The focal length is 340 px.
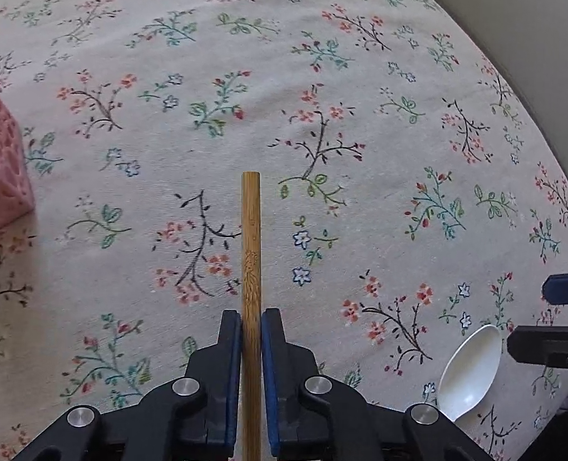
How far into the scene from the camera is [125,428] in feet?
0.190

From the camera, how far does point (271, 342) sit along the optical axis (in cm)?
9.5

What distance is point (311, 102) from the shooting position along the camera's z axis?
0.204 meters

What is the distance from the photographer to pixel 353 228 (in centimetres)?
18.2

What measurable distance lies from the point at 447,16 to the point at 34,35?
0.388m

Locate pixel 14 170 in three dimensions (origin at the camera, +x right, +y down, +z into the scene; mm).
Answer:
(-142, -33, 138)

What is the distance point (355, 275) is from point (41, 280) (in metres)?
0.164

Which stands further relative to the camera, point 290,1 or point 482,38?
point 482,38

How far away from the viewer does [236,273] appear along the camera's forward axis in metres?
0.163

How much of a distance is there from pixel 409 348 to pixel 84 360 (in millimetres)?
166

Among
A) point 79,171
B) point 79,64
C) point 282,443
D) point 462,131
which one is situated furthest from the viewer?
point 462,131

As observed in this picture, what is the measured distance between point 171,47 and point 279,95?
8.4 cm

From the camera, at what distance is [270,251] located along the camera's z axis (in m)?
0.170

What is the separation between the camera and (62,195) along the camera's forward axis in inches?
6.20

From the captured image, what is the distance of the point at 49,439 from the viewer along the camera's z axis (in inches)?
1.82

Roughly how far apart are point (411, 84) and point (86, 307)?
255mm

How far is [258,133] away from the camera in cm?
19.0

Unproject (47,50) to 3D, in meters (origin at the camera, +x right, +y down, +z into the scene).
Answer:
(-0.176, -0.139, 0.189)

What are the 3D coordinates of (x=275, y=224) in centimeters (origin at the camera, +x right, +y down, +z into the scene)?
(-0.4, -0.3, 17.5)

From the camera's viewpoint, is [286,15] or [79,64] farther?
[286,15]

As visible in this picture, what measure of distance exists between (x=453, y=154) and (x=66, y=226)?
0.244m

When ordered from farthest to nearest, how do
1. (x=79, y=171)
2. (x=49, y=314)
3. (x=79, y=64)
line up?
(x=79, y=64) → (x=79, y=171) → (x=49, y=314)

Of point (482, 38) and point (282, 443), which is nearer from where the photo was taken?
point (282, 443)
